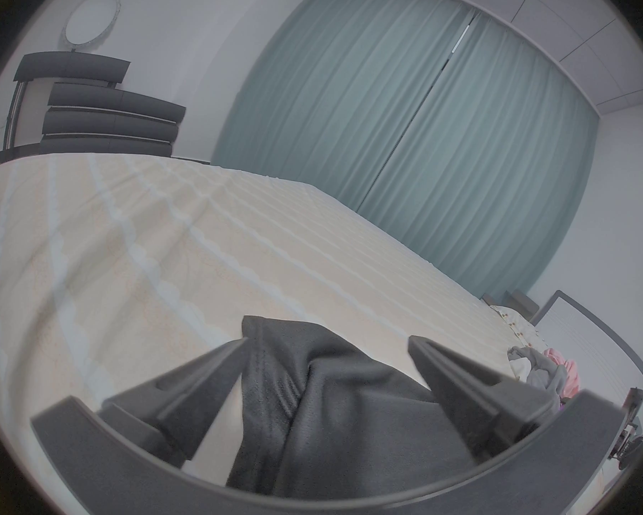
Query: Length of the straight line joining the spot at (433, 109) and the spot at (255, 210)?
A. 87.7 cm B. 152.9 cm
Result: B
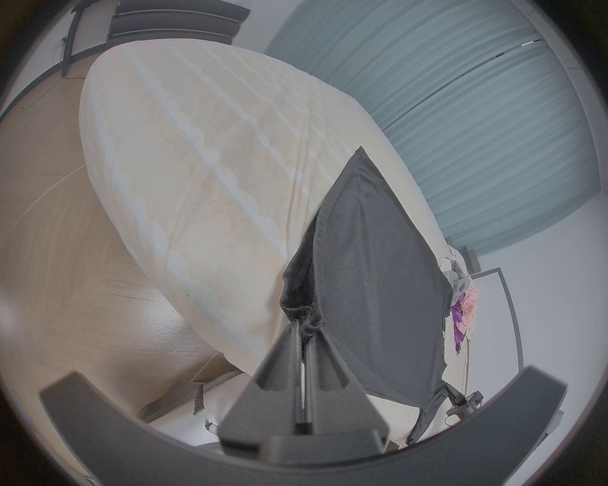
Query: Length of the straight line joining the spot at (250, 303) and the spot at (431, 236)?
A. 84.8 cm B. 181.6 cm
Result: A
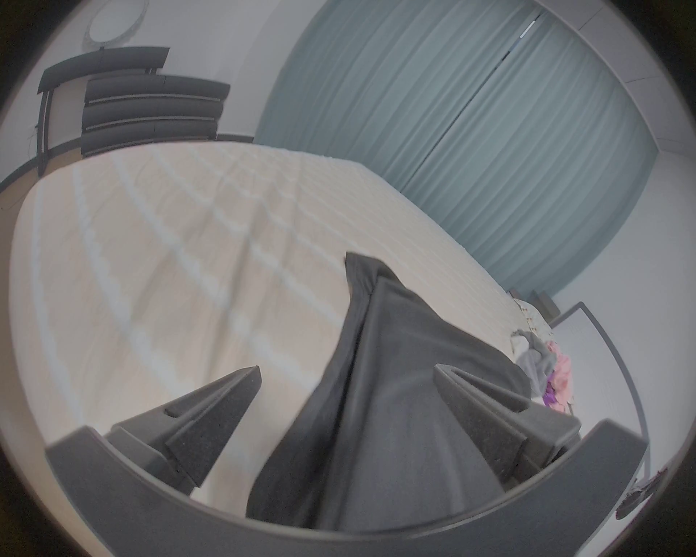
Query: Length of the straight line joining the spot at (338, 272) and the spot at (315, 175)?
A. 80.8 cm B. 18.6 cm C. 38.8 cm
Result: C
